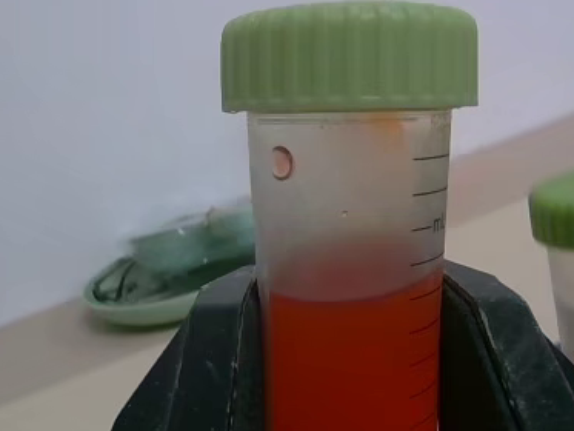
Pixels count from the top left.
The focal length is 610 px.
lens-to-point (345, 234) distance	77 mm
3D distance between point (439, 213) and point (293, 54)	29 mm
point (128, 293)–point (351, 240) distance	473 mm
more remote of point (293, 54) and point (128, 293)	point (128, 293)
